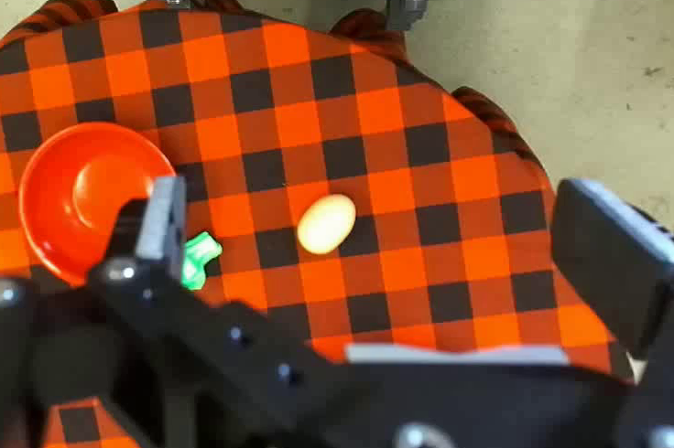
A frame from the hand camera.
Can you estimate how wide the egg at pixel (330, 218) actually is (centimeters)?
4.5
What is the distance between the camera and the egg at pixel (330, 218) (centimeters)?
64.7
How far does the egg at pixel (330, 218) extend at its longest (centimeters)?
6.7
